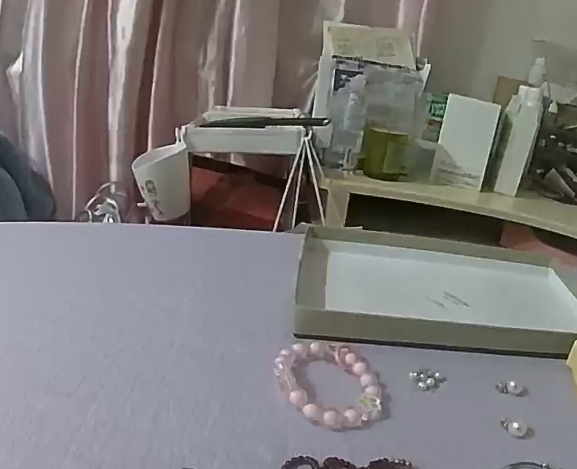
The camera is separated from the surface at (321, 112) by 0.977 m.
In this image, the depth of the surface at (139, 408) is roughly 0.294 m.
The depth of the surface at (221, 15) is 1.109 m.
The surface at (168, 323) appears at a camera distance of 0.392 m.
